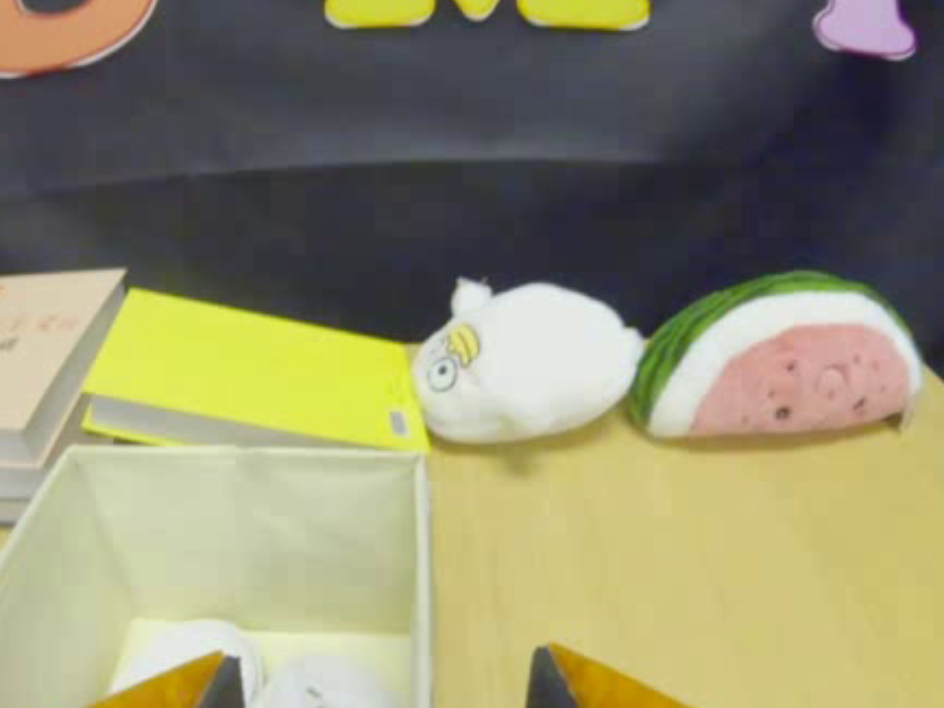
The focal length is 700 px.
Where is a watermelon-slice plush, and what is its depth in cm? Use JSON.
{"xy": [785, 356], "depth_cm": 52.2}
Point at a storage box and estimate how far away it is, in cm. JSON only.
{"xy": [262, 536], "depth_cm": 35.7}
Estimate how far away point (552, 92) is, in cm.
67.5
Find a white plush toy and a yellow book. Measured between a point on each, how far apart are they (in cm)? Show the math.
White plush toy: at (524, 367), depth ~ 53.1 cm
Yellow book: at (214, 377), depth ~ 51.6 cm
Difference in the image plane ~ 23.4 cm
Depth difference = 53.1 - 51.6 = 1.5 cm
Distance = sqrt(difference in the image plane**2 + depth difference**2) = sqrt(23.4**2 + 1.5**2) = 23.4 cm
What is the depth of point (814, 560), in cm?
44.1
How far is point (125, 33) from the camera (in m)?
0.605
